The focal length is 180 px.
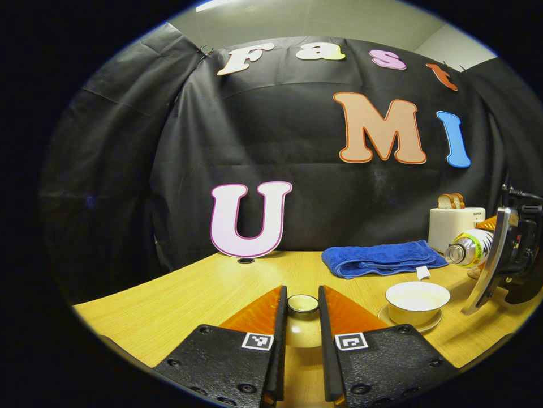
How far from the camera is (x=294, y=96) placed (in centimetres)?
56.5

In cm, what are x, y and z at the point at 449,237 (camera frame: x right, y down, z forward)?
(48.7, 10.7, 31.2)

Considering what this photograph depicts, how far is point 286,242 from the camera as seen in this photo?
613mm

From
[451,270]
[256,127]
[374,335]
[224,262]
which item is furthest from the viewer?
[256,127]

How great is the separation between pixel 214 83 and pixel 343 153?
68.4 centimetres

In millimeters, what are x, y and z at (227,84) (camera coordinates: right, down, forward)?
(-227, -598, 632)

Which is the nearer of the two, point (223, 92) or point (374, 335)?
point (374, 335)

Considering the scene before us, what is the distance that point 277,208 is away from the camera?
23.13 inches

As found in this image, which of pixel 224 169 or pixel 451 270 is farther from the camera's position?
pixel 224 169

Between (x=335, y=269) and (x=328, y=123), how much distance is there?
0.518 metres

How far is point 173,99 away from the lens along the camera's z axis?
0.561 meters

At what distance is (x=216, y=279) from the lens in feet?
1.169

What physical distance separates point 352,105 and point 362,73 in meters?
0.247

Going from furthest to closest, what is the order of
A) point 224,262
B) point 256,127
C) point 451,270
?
point 256,127 > point 224,262 > point 451,270

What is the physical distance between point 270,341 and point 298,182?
1.828 ft

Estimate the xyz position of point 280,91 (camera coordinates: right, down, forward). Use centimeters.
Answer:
(1.3, -49.3, 57.8)

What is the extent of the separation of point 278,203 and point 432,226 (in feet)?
1.788

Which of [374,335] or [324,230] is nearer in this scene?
[374,335]

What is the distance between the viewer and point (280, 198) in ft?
1.953

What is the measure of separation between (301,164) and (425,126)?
21.08 inches

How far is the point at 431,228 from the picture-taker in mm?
436

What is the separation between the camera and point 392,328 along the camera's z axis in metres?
0.054

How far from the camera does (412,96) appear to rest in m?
0.448
